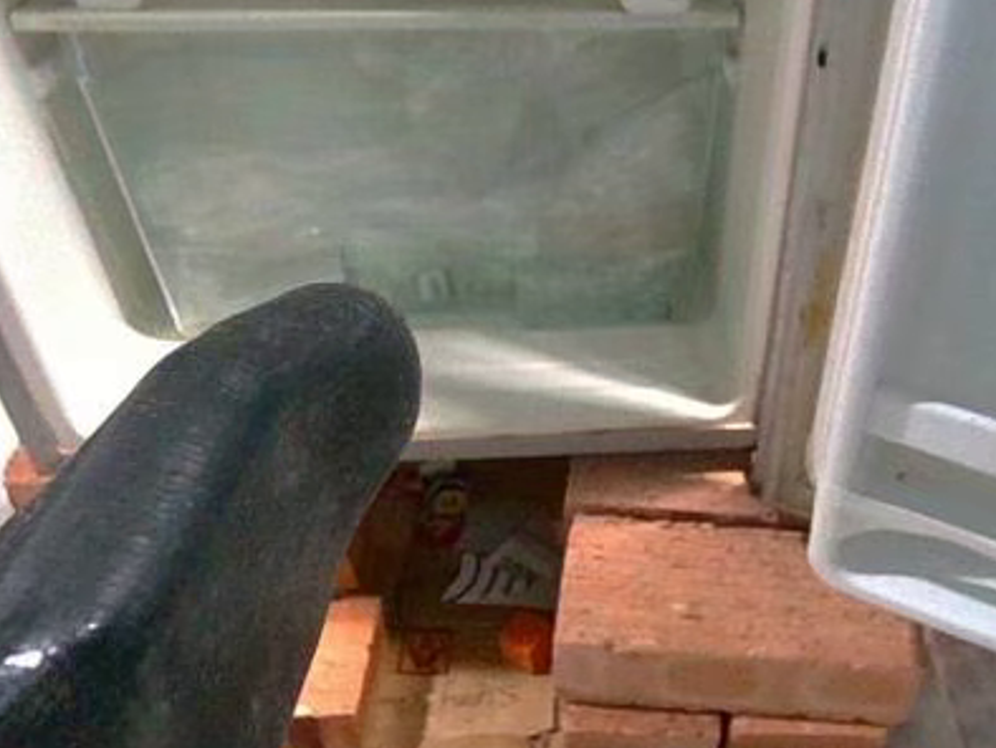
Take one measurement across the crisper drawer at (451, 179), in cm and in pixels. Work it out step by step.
True size: about 35.5 cm
Edge pixels: (120, 182), (717, 177)
Size in the image = sqrt((717 - 120)^2 + (182 - 177)^2) = 597 px
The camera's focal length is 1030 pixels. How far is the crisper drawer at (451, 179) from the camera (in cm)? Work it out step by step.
Distance = focal length * true size / size in the image = 1030 * 35.5 / 597 = 61.2 cm
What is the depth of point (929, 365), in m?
0.426
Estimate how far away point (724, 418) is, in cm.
64.6
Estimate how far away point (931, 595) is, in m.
0.488
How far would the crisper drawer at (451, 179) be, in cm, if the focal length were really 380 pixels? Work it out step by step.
Distance = focal length * true size / size in the image = 380 * 35.5 / 597 = 22.6 cm
